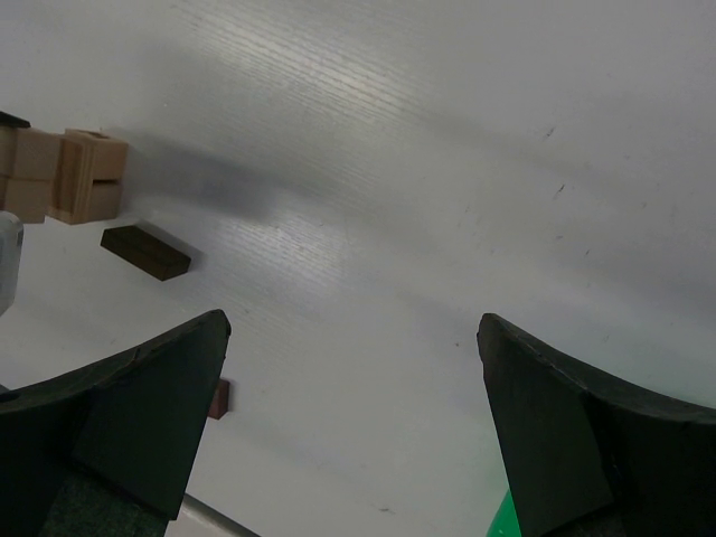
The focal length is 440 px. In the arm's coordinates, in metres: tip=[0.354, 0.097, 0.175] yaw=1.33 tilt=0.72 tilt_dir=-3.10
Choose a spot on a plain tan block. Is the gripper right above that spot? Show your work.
Plain tan block: at (38, 148)
Where the gripper would land: (418, 249)
Offset right in the image ≈ -0.230 m
Offset up in the image ≈ 0.067 m
Image right, in the arm's axes = (cos(yaw), sin(yaw)) = (cos(1.33), sin(1.33)) = (0.238, 0.971)
Image up, in the arm's axes = (-sin(yaw), cos(yaw)) = (-0.971, 0.238)
Move = offset right * image right + offset up * image up = -0.230 * (0.238, 0.971) + 0.067 * (-0.971, 0.238) = (-0.120, -0.207) m
Goal = tip + move = (0.354, 0.097) + (-0.120, -0.207) = (0.234, -0.110) m
Length of the move = sqrt((-0.120)^2 + (-0.207)^2) = 0.239 m
Lined up (within 0.02 m)? 0.239 >= 0.02, so no
